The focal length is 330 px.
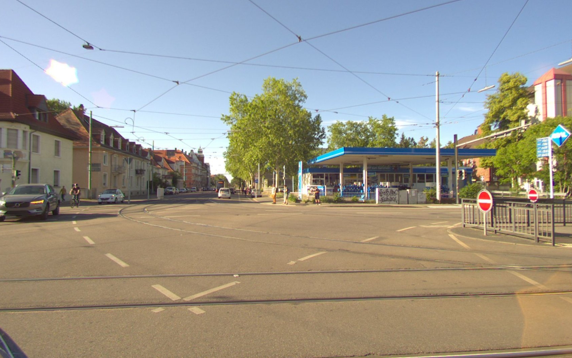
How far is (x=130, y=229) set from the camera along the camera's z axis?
12.0 m

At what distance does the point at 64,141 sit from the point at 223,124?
22.4 m

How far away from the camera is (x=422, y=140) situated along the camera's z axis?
70.8 m

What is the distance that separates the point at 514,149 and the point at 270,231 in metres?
48.8

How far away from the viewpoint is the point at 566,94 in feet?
172

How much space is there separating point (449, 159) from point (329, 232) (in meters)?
30.8

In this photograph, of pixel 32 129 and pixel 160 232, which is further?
pixel 32 129

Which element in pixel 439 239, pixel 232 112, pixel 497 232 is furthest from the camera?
pixel 232 112

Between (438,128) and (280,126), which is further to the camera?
(280,126)

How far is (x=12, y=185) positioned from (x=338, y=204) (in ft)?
96.8

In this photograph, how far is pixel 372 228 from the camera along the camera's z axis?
41.3 ft

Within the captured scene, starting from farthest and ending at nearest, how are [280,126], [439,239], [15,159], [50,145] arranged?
[280,126]
[50,145]
[15,159]
[439,239]

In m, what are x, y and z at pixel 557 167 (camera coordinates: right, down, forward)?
(31.99, -1.30, 41.53)

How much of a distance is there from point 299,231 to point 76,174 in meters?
46.8

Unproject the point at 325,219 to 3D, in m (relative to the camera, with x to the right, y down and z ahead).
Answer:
(1.93, 1.92, 16.81)

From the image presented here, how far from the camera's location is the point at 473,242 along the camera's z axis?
9.71 m

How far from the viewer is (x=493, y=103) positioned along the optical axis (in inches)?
2380

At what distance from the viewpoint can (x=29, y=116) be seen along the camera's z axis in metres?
32.7

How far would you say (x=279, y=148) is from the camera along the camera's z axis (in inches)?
1836

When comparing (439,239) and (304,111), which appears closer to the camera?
(439,239)

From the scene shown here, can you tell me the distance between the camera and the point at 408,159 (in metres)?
36.6

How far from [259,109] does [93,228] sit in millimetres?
34632

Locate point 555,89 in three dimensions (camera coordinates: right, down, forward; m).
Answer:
(40.16, -13.03, 52.23)
